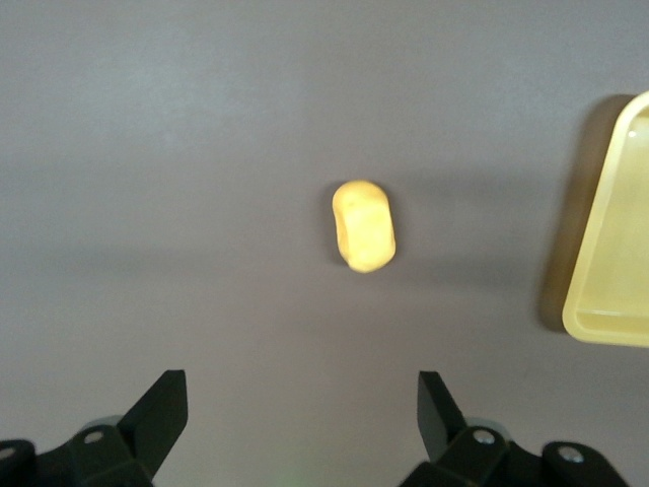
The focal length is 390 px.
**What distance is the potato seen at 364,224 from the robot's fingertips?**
235 mm

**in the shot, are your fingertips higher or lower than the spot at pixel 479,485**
higher

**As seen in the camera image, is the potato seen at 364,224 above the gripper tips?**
yes

